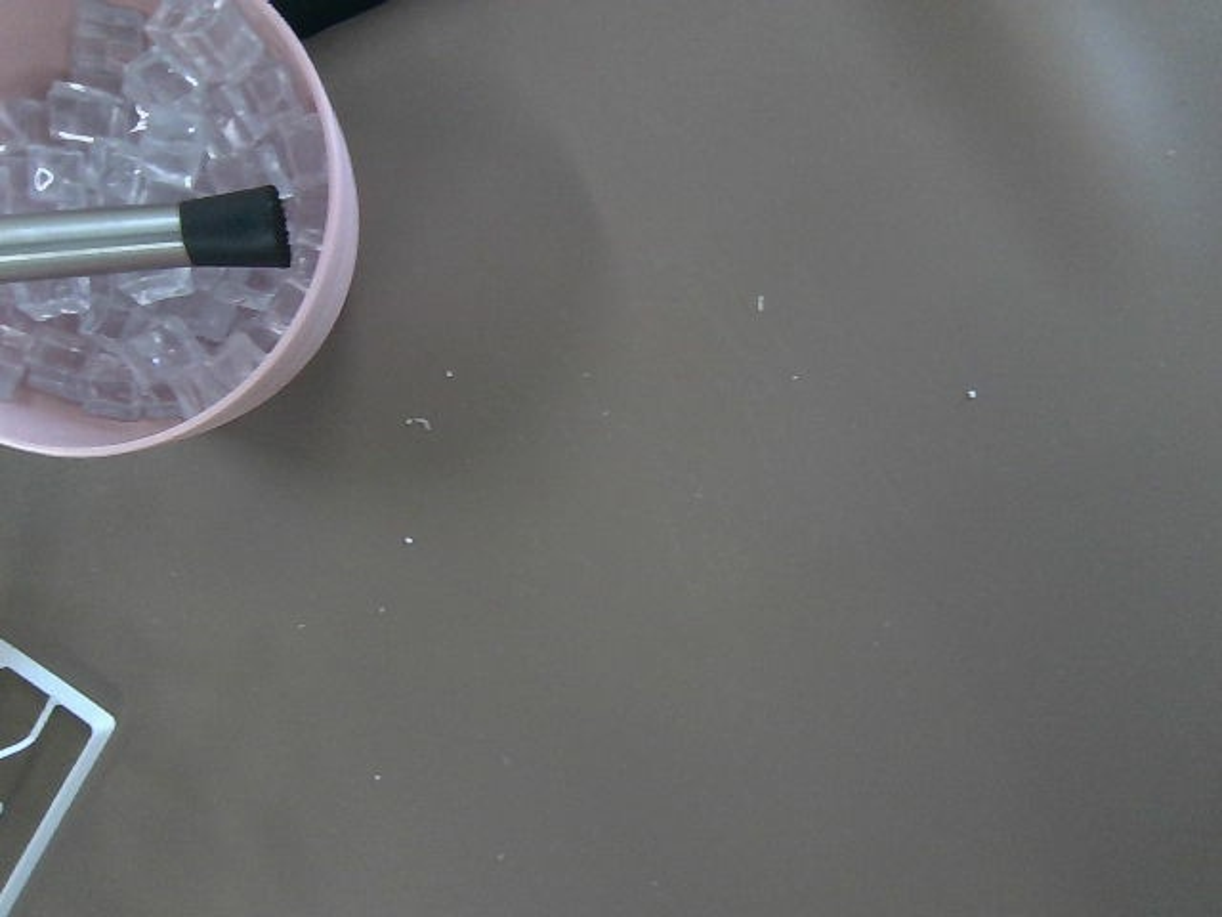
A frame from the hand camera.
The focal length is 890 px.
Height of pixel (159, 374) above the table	54 mm.
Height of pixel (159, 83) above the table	67 mm.
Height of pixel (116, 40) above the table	67 mm.
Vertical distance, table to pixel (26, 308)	63 mm.
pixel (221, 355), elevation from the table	53 mm.
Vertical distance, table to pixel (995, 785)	0 mm.
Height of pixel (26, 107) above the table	64 mm.
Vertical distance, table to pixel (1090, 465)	0 mm.
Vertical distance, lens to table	404 mm.
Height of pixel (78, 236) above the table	95 mm.
